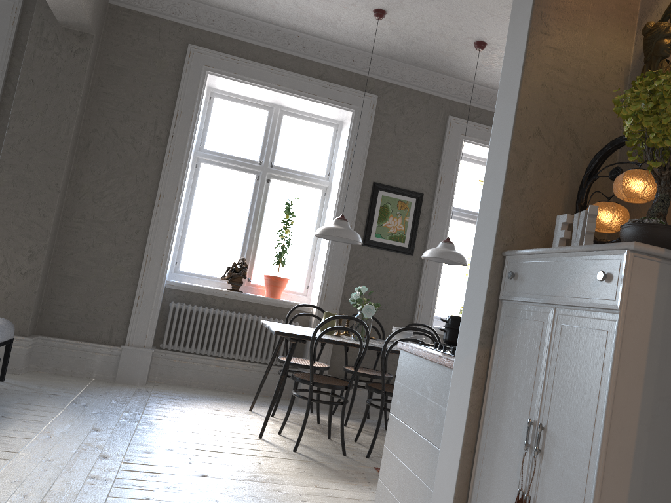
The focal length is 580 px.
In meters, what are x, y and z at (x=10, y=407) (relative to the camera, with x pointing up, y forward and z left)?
(-0.96, 3.59, 2.16)

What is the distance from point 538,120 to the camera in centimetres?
216

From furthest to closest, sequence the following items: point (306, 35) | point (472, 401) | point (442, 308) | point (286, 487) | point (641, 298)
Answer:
point (442, 308), point (306, 35), point (286, 487), point (472, 401), point (641, 298)

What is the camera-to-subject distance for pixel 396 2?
4423 mm

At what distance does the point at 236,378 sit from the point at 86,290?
4.94 feet

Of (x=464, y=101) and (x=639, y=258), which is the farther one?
(x=464, y=101)

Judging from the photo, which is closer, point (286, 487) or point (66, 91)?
point (286, 487)

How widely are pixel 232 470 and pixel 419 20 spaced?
3.57 m

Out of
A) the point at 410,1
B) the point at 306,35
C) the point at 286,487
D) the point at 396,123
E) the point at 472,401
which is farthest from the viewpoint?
the point at 396,123

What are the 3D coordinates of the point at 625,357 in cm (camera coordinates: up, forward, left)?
(-27, 146, -67)

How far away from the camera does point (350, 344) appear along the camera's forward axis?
4038mm

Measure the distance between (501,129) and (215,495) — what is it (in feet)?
6.88

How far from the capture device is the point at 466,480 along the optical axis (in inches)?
80.1

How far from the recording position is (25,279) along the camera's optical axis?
14.9 feet

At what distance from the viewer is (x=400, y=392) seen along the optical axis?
2.85 metres

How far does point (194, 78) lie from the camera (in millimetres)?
5095

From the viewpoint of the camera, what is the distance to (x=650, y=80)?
1.69 m

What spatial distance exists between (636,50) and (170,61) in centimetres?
402

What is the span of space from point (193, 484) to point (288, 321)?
106 inches

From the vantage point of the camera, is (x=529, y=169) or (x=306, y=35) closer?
(x=529, y=169)

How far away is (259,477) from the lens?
309cm

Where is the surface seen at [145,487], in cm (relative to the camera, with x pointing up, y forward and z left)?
(-109, 269, 99)

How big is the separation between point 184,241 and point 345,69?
2.21 m
